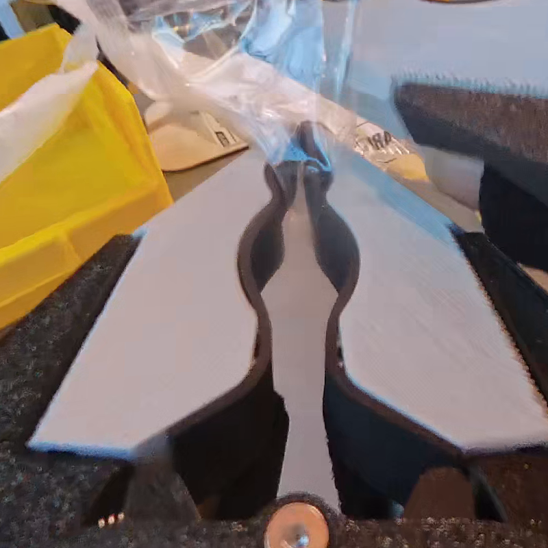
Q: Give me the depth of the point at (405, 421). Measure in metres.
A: approximately 0.070 m
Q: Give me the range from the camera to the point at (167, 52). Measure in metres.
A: approximately 0.113 m
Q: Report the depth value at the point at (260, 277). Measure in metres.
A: approximately 0.102 m
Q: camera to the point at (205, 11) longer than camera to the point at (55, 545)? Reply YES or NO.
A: YES
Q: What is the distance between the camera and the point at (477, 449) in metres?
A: approximately 0.066 m
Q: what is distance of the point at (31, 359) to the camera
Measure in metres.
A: approximately 0.080 m
